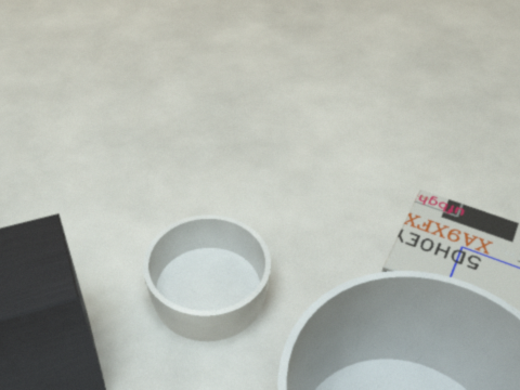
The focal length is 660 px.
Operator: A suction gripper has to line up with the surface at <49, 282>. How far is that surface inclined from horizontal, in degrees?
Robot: 0°.
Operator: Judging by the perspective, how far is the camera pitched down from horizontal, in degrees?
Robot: 46°.
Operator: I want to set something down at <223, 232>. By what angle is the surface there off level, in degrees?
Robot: 86°.
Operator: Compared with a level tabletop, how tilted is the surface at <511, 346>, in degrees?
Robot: 86°.
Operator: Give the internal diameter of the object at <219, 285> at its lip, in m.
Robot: 0.057 meters.
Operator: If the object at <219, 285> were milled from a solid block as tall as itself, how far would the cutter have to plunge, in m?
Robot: 0.021 meters.
